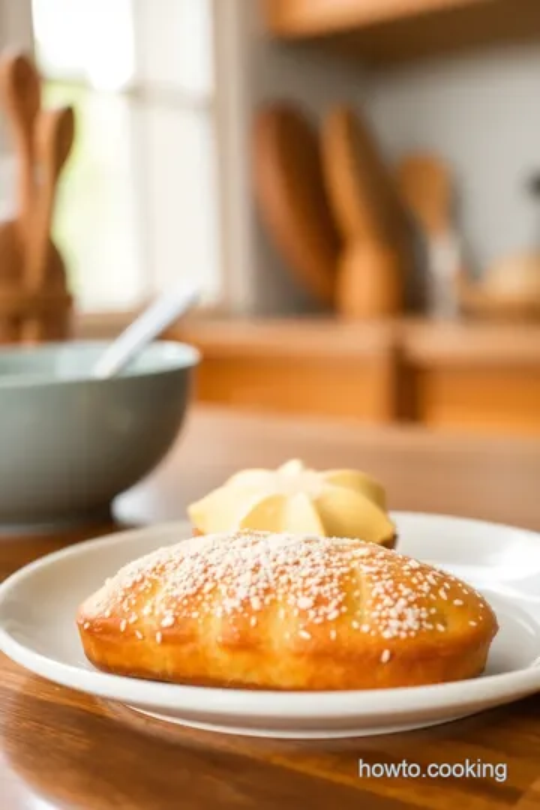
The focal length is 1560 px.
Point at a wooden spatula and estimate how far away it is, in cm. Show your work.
Position in the image: (45, 197)
Edge pixels: (27, 338), (57, 110)
Span in the image = √((57 - 27)² + (338 - 110)²) = 230 px
Physical span ≈ 27.0 cm
Distance from the camera = focal length × physical span / span in the image = 1560 × 27.0 / 230 = 183.1 cm
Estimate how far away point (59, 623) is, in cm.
109.8
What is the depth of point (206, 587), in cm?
100.0
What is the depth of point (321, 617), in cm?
96.8
